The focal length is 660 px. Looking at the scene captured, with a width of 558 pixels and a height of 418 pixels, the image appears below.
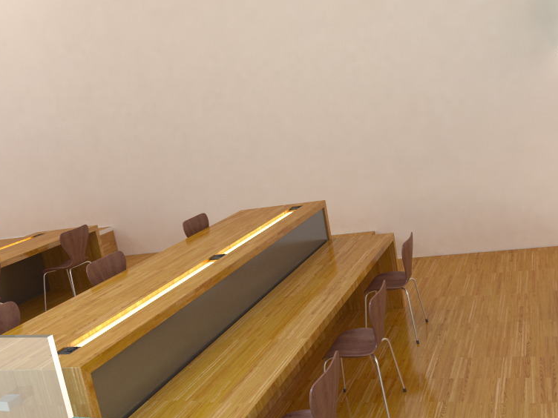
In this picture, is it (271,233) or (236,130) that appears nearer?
(271,233)

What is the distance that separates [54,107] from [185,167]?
1809 mm

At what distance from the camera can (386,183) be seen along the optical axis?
21.5 feet

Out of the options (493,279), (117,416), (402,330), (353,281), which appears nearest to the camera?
(117,416)

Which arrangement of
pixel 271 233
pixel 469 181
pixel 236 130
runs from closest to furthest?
pixel 271 233
pixel 469 181
pixel 236 130

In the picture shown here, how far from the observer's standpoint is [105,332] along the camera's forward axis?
2791mm

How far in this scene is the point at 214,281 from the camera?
11.3ft

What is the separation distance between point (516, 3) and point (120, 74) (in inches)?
163

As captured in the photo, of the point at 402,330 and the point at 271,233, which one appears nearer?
the point at 271,233

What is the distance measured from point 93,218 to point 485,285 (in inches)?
185

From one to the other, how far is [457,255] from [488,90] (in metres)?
1.58

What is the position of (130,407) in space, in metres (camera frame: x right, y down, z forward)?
(-0.61, 0.82, 2.69)

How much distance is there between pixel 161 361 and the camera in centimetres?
293

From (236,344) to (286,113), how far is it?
12.8ft

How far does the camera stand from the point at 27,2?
24.9 feet

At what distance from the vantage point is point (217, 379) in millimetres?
2873

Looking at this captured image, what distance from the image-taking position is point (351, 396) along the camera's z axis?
3.82 meters

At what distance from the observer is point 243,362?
301 cm

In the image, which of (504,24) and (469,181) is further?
(469,181)

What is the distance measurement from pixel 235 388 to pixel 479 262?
12.7ft

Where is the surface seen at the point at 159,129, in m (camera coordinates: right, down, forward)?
(-1.32, -0.88, 7.34)

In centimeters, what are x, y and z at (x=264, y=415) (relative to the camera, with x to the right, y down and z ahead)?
(-8, 119, 375)

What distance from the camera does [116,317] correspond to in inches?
119
